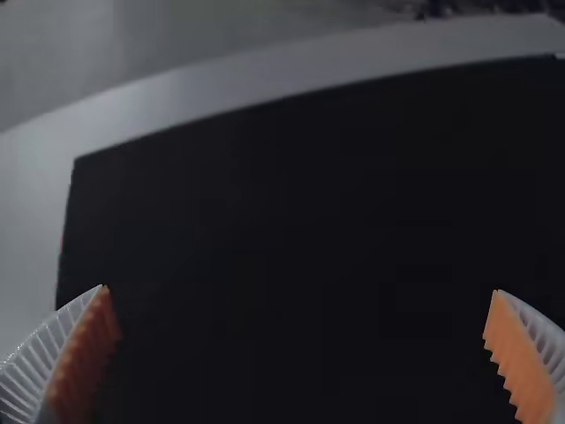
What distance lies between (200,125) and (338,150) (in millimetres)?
224

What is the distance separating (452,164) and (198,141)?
0.357 metres

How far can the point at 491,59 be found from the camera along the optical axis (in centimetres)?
80.9

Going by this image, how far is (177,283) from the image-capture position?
0.505 m

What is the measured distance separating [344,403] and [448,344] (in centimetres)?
10.9

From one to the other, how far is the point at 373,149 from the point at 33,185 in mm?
537

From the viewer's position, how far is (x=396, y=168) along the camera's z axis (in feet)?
1.961

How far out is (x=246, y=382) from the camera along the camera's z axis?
1.364 ft

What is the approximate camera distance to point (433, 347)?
417mm

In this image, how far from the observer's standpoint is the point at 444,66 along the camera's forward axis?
794mm

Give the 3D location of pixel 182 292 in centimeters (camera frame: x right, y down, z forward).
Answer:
(-12.8, 7.6, 49.5)

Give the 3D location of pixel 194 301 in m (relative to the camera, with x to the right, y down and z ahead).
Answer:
(-0.113, 0.083, 0.485)

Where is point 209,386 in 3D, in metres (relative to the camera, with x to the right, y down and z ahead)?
(-0.086, 0.151, 0.415)

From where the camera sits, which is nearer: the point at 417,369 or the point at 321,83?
the point at 417,369

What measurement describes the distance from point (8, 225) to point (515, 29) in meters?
1.075

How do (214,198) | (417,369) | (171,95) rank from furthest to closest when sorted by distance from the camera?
1. (171,95)
2. (214,198)
3. (417,369)

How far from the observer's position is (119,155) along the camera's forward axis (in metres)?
0.690

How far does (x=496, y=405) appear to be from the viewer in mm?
363

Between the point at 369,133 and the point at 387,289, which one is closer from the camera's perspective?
the point at 387,289

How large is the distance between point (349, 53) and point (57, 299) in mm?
657

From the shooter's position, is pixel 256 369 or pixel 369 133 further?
pixel 369 133

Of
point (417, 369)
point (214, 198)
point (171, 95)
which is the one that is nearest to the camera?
point (417, 369)

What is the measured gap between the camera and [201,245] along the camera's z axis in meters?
0.541
